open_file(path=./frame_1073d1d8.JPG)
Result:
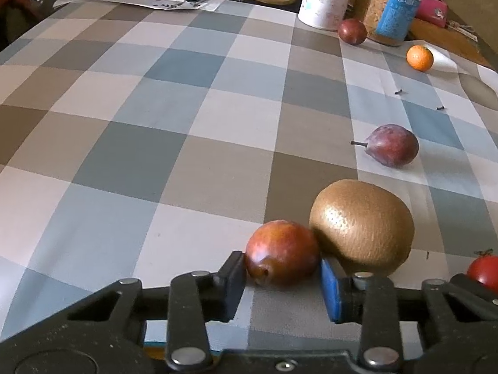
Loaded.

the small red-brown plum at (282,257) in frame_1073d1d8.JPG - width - 35 millimeters
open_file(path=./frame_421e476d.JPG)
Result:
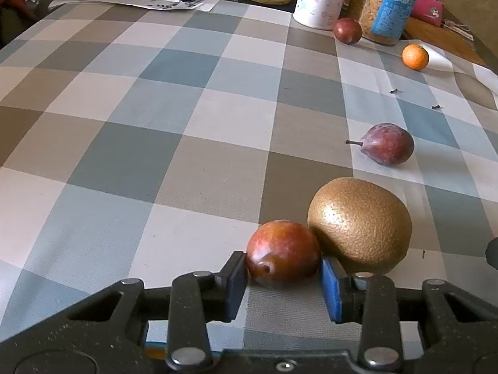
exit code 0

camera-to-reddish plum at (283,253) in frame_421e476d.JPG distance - 144 millimeters
